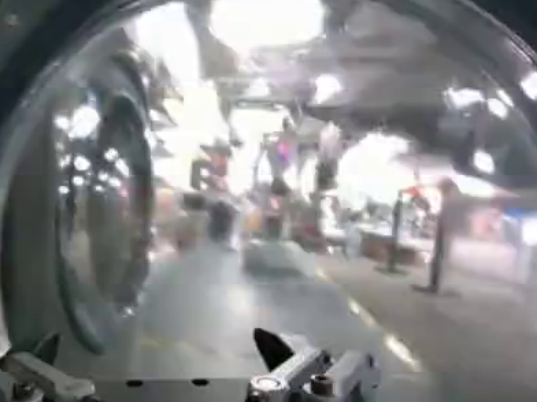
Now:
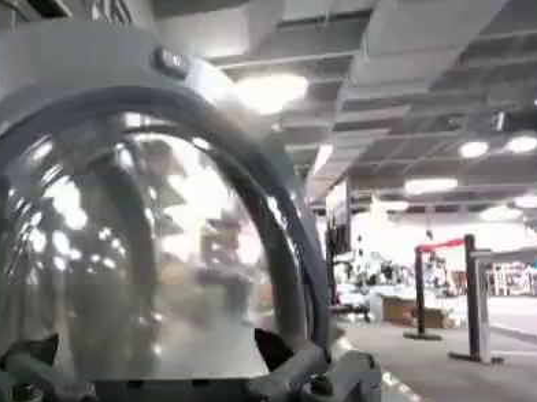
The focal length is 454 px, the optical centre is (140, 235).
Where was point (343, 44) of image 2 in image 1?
out of view
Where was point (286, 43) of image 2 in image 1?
out of view
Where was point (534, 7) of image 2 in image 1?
out of view
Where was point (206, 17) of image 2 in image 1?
out of view
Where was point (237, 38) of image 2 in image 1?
out of view
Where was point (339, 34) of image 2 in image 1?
out of view
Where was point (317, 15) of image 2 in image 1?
out of view
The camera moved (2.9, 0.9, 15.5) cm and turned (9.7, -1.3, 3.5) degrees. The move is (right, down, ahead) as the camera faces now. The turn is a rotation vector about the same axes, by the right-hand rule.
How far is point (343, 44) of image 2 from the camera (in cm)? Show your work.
Match in image 1: out of view, so can't triangulate
Estimated depth ~ 598.8 cm
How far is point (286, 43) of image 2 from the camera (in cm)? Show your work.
Match in image 1: out of view, so can't triangulate
Estimated depth ~ 618.5 cm
